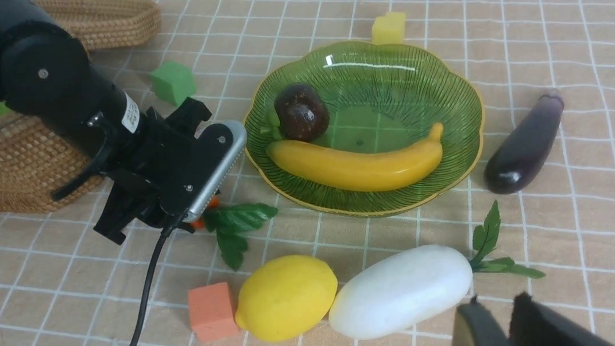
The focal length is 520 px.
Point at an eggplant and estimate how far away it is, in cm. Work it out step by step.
Position in the image: (516, 162)
Endpoints: (512, 131), (546, 159)
Apparent size = sqrt((546 - 512)^2 + (159 - 131)^2) = 44 px
Actual size ≈ 4.4 cm
Depth = focal length * actual size / apparent size = 520 * 4.4 / 44 = 52.0 cm
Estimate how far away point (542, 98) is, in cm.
54.7
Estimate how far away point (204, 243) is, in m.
0.52
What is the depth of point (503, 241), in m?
0.49
